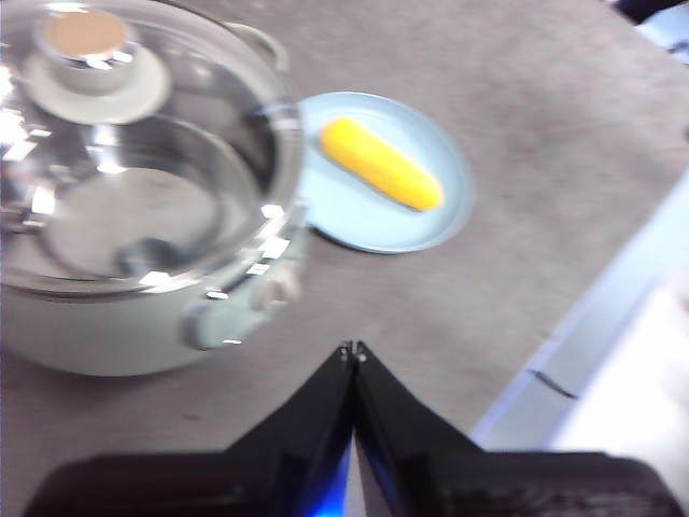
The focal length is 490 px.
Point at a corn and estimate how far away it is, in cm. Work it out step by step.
Pixel: (348, 142)
Edges: (324, 127), (440, 204)
Size in the image = √((440 - 324)² + (204 - 127)²) = 139 px
Real size ≈ 13.6 cm
Depth = focal length × real size / size in the image = 490 × 13.6 / 139 = 47.9 cm
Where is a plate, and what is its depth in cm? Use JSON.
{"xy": [350, 212], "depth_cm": 46.7}
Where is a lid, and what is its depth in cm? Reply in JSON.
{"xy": [152, 137], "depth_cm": 38.1}
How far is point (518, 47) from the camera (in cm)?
68.3
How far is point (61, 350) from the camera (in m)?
0.290
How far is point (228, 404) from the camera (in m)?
0.362
